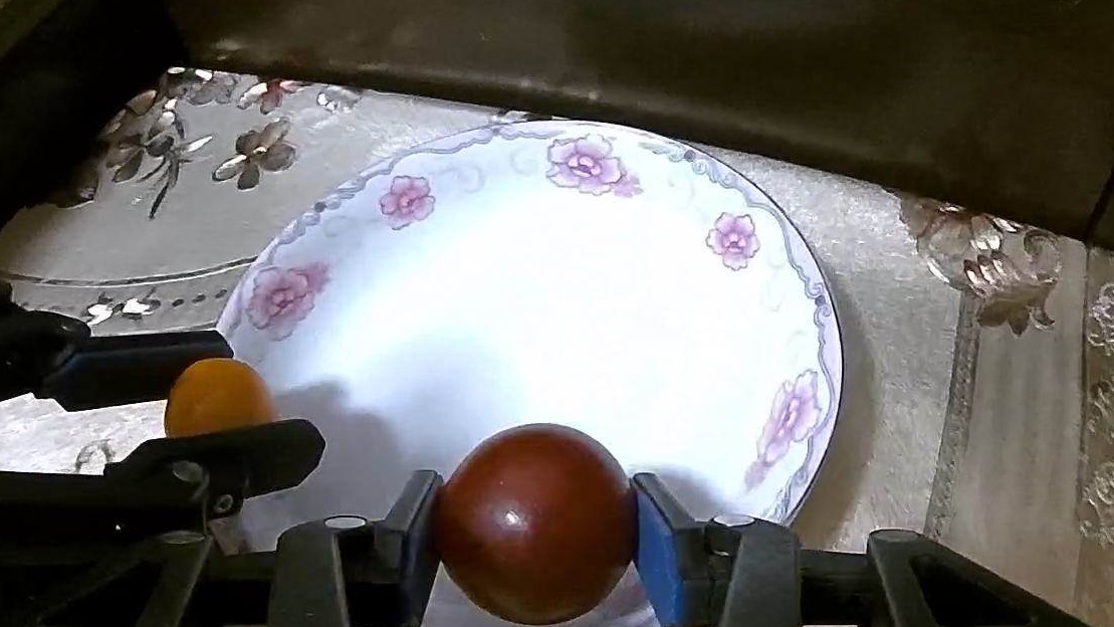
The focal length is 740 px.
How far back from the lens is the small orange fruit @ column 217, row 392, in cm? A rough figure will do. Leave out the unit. 17
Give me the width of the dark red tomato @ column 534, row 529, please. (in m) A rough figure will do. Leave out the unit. 0.04
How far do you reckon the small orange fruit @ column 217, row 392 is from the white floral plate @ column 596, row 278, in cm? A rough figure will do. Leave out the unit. 12
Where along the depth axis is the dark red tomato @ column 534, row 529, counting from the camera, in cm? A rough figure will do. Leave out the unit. 12
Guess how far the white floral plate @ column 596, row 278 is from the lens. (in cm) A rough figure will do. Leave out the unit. 24
